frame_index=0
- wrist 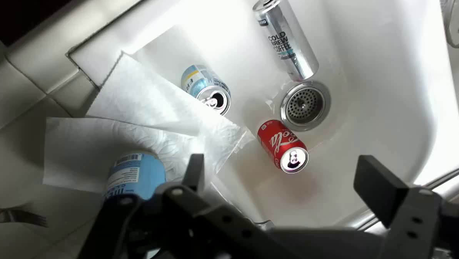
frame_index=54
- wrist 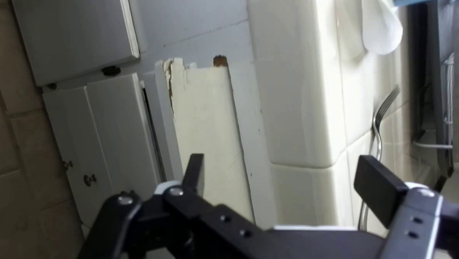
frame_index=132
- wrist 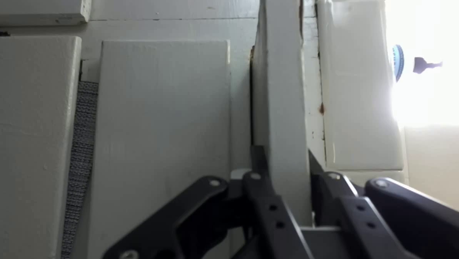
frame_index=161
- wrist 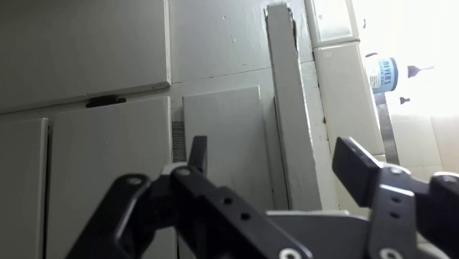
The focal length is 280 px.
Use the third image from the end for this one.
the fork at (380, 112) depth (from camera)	0.343 m.
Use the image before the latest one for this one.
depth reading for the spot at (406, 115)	0.443 m.
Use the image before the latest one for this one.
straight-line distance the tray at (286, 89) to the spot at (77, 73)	0.189 m.
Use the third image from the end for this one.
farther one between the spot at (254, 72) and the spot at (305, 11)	The spot at (254, 72).
